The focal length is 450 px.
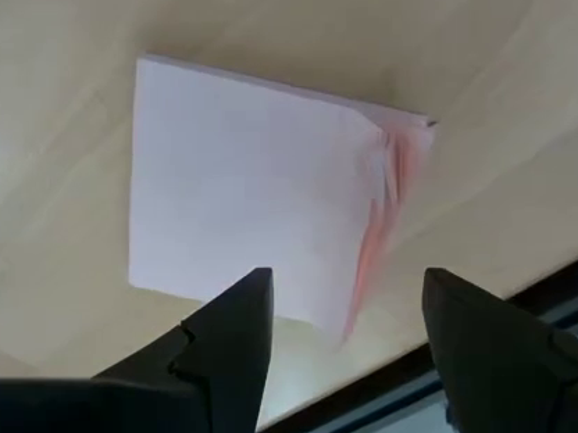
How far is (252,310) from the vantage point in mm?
84

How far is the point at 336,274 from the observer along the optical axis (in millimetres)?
150

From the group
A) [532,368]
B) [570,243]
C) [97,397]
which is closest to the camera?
[97,397]

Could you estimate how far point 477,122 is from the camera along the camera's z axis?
126mm

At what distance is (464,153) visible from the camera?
13.1 centimetres

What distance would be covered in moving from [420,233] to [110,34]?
10.7 cm

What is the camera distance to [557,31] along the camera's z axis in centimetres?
11.3

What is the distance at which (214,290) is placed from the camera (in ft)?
0.492

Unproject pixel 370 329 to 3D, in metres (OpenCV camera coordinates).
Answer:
(0.030, 0.042, 0.168)

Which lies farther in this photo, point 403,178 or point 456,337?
point 403,178

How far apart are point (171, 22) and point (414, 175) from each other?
0.080 m

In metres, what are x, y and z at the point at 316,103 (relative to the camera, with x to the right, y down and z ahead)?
(0.007, -0.030, 0.120)

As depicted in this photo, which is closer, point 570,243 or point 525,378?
point 525,378

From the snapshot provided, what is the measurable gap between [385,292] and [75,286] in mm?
108

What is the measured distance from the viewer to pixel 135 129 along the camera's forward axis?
0.121 meters

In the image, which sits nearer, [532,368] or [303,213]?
[532,368]

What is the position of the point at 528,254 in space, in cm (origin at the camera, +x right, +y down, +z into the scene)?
(8.1, 1.3, 15.0)

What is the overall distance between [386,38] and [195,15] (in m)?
0.049

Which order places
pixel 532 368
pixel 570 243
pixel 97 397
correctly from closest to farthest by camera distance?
pixel 97 397
pixel 532 368
pixel 570 243

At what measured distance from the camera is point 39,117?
125 mm

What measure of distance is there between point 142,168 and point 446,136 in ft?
0.285

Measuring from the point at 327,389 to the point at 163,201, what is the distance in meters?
0.108

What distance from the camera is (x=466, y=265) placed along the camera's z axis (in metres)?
0.153
